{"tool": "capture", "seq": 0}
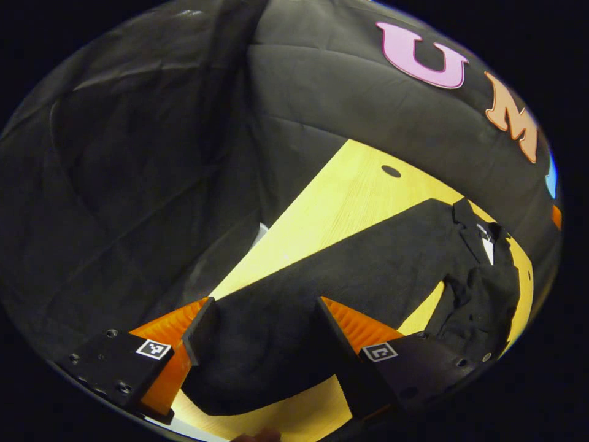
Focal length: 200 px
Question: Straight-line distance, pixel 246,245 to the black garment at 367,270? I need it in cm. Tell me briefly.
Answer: Estimated: 68.5 cm.

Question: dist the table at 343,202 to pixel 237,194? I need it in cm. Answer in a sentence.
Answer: I get 50.9 cm.

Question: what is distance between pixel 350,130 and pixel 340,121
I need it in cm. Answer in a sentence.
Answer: That's roughly 4.5 cm.

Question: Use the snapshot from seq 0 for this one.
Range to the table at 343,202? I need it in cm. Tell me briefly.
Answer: Close to 27.6 cm.

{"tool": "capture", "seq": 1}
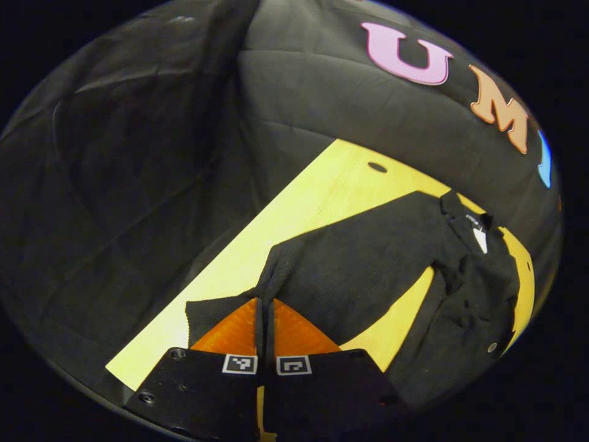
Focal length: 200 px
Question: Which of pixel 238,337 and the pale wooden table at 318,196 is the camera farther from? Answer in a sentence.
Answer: The pale wooden table at 318,196 is the more distant one.

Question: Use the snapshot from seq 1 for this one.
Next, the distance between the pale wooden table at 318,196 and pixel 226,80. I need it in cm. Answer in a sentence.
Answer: They're about 59.2 cm apart.

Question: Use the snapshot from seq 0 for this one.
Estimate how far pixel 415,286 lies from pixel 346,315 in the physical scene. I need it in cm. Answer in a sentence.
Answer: It's about 13.4 cm.

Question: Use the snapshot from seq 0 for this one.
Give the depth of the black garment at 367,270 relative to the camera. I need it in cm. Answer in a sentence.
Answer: I'd say 19.3 cm.

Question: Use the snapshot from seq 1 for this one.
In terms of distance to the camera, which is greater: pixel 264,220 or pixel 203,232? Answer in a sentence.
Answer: Pixel 203,232 is further.

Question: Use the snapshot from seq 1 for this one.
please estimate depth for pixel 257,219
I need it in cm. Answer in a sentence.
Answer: Pixel 257,219 sits about 23.5 cm away.

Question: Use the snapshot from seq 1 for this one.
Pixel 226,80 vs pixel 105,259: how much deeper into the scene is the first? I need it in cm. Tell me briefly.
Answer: By about 19.3 cm.

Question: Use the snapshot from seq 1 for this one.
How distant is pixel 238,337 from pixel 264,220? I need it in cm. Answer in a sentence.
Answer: My estimate is 16.7 cm.

